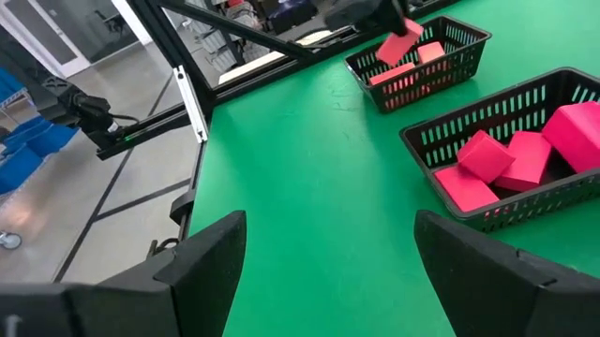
Under 30 cm from my fingertips to the pink-red bar block at 530,148?
Answer:
Yes.
